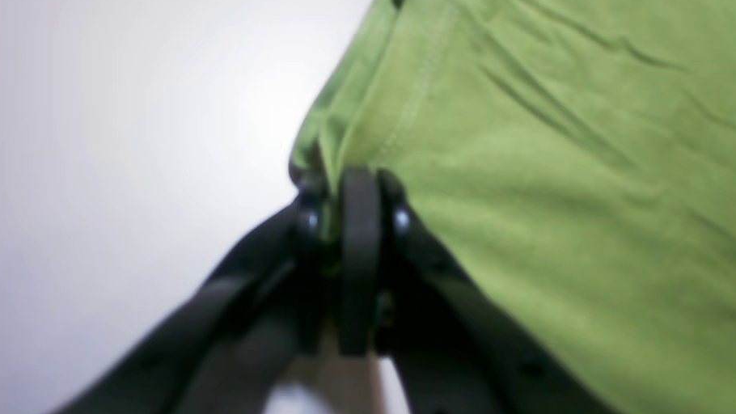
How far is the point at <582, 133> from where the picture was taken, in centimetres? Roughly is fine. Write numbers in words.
Sixteen centimetres.
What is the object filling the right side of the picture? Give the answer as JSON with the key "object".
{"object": "green cloth"}
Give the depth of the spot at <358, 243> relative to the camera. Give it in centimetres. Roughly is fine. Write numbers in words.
Ten centimetres.
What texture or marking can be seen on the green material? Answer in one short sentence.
It has soft creases and a line of stitching near its edge.
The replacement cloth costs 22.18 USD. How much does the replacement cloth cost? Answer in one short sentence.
The replacement cloth costs 22.18 USD.
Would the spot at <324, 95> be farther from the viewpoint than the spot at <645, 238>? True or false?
False.
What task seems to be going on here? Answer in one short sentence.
The gripper seems to be handling a piece of green cloth, perhaps to move or fold it.
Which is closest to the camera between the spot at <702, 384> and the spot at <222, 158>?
The spot at <222, 158>.
